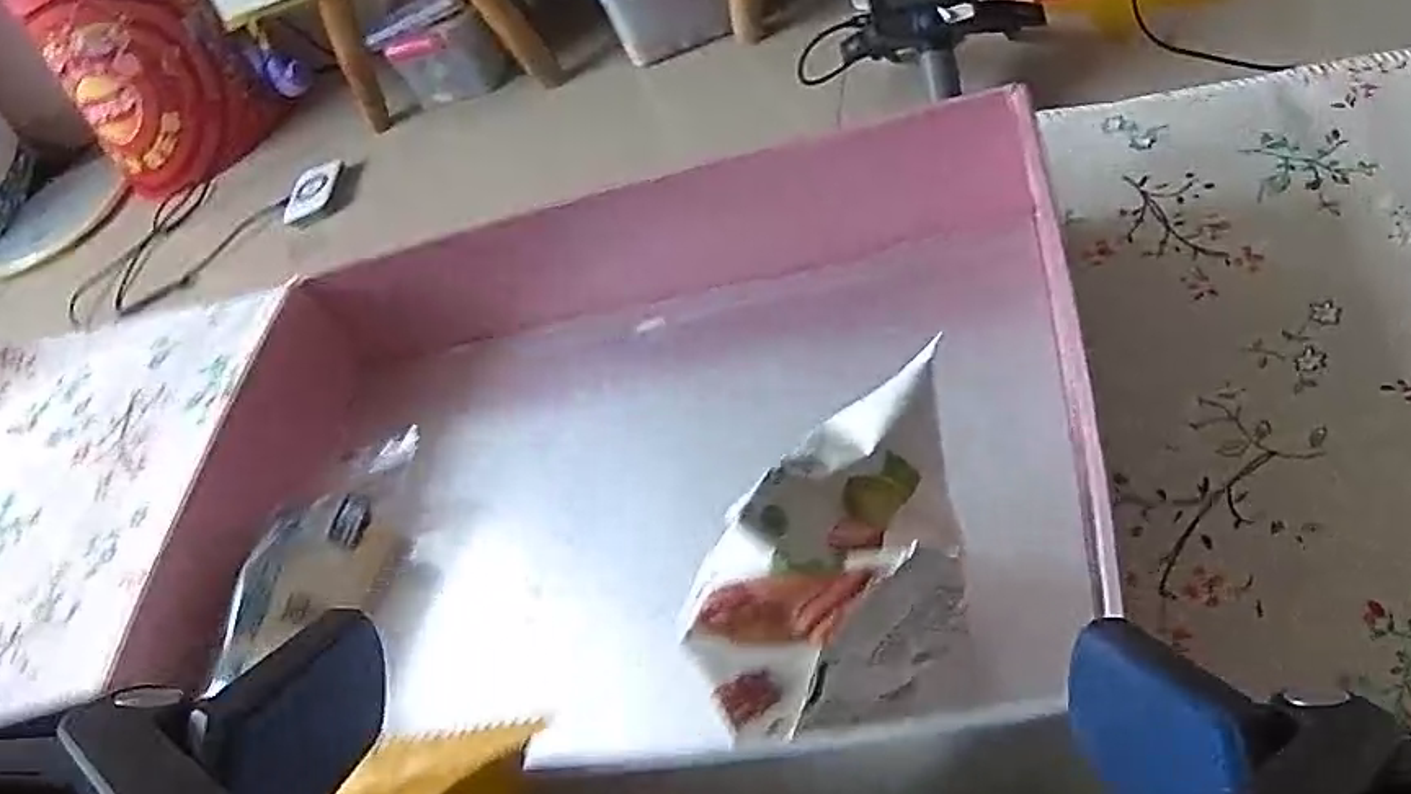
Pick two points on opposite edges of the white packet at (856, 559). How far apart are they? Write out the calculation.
True span ≈ 4.8 cm
Endpoints: (775, 467), (938, 652)
Span in the image = √((938 − 775)² + (652 − 467)²) = 247 px
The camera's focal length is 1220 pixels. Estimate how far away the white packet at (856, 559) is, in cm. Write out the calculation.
Distance = focal length × true span ÷ span in the image = 1220 × 4.8 ÷ 247 = 23.7 cm
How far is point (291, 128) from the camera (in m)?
1.40
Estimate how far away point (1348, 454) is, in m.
0.26
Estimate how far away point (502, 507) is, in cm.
34.1
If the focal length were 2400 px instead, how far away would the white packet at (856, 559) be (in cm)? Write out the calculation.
Distance = focal length × true span ÷ span in the image = 2400 × 4.8 ÷ 247 = 46.6 cm
